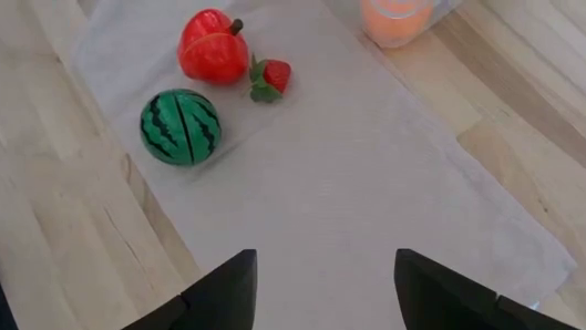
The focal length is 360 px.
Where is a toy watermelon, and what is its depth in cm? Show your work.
Pixel: (181, 131)
Edge pixels: (141, 126), (219, 126)
Apparent size = 219 - 141 = 78 px
True size ~ 5.8 cm
Distance from the camera = focal length * true size / apparent size = 360 * 5.8 / 78 = 26.8 cm
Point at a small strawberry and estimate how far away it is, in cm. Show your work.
Pixel: (269, 73)
Edge pixels: (265, 101), (272, 60)
Apparent size = sqrt((272 - 265)**2 + (101 - 60)**2) = 42 px
True size ~ 3.4 cm
Distance from the camera = focal length * true size / apparent size = 360 * 3.4 / 42 = 29.1 cm
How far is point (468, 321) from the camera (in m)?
0.07
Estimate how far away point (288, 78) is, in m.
0.32
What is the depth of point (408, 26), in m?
0.28
